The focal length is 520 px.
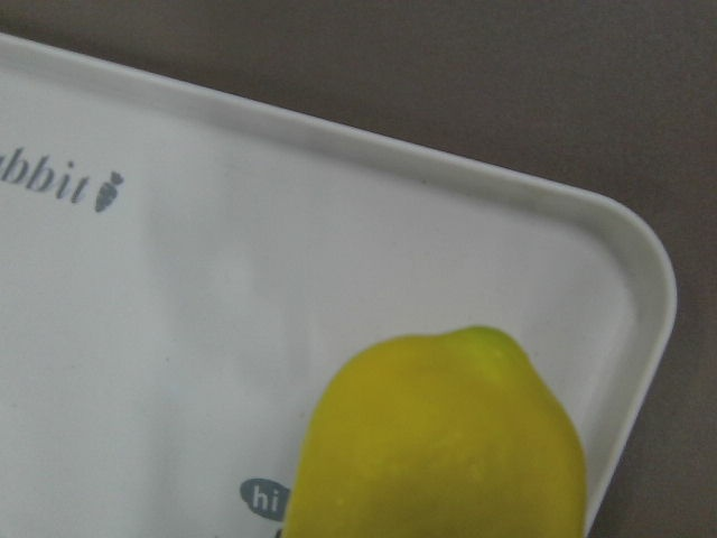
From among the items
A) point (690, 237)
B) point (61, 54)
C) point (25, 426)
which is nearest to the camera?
point (690, 237)

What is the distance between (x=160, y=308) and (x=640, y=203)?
0.170m

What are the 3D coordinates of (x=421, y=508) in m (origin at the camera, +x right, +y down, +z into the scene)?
(0.018, 0.068, 0.147)

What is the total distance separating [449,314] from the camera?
0.175m

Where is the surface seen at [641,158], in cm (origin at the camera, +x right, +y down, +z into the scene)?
(8.6, -3.3, 15.9)

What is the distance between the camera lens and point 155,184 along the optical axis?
0.189 metres

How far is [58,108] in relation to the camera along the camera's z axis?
0.192 meters

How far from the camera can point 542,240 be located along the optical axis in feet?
0.545

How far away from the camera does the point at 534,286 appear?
0.169 meters

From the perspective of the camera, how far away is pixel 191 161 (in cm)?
18.5

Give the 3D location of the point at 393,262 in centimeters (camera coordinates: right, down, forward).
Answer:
(1.2, -0.2, 17.6)

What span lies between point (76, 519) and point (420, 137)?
20.7 cm

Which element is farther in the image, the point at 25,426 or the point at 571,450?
the point at 25,426

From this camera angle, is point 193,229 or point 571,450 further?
point 193,229

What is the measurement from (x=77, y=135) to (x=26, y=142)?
0.023 m

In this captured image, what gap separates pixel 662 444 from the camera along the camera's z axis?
0.552 ft

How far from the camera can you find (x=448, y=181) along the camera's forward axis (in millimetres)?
168

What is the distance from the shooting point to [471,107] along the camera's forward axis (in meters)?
0.166

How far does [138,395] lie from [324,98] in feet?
0.437

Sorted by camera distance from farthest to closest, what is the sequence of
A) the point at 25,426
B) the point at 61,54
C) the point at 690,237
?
the point at 25,426
the point at 61,54
the point at 690,237

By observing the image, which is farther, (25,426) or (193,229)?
(25,426)

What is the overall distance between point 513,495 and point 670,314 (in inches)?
2.76

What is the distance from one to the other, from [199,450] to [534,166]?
160 millimetres
